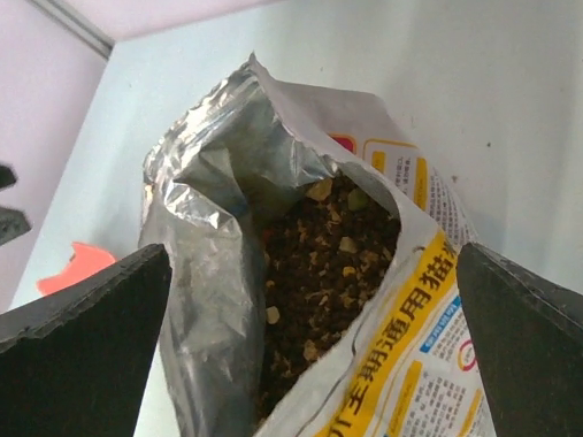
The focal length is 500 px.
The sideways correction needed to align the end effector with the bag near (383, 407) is three centimetres right.
